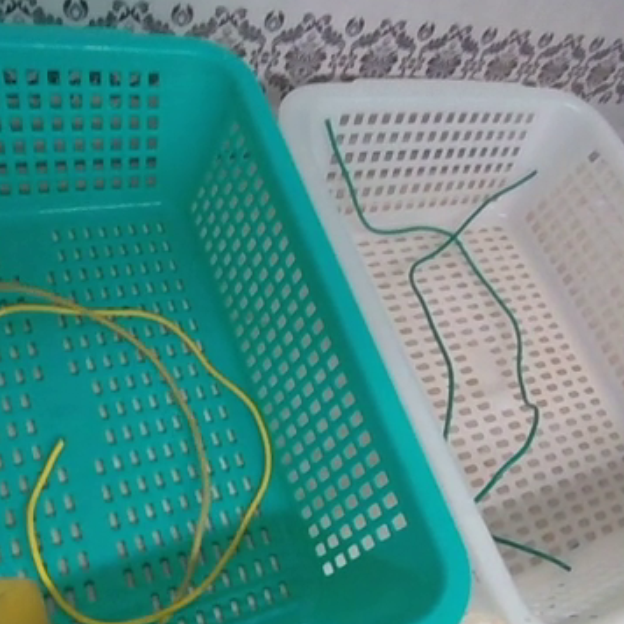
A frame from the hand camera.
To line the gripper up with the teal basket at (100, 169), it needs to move 17.8 cm to the left.
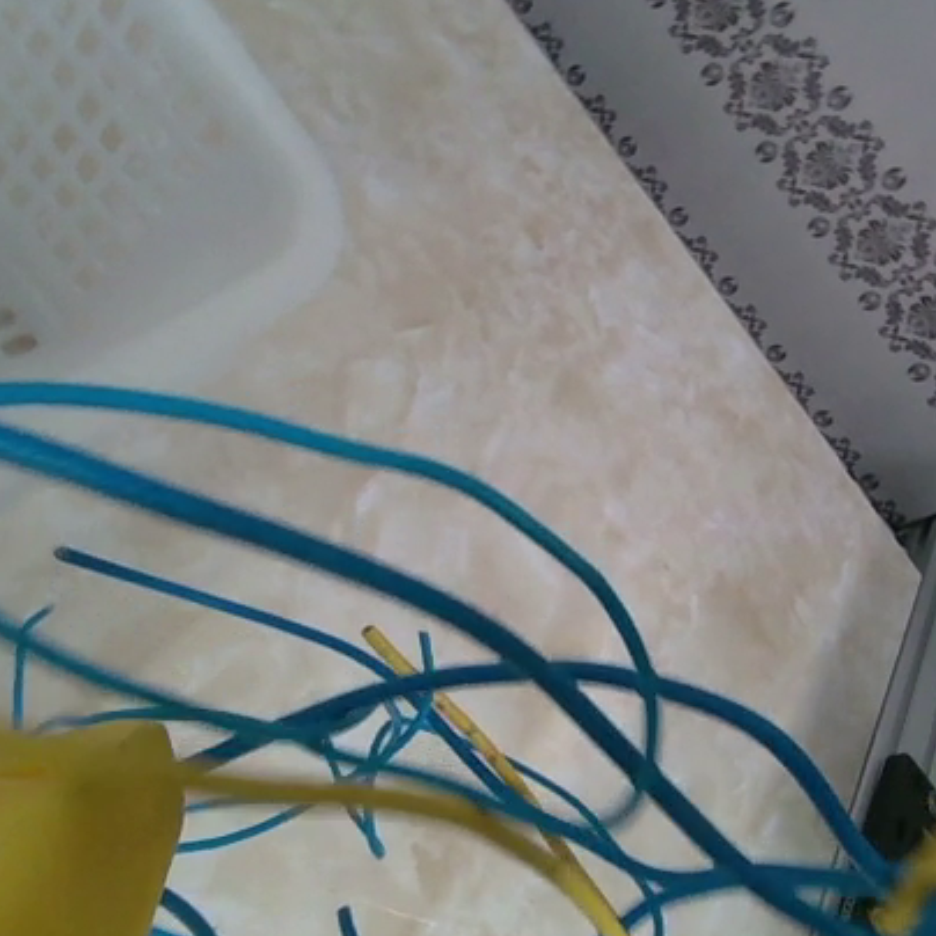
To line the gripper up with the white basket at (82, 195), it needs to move 14.4 cm to the left.
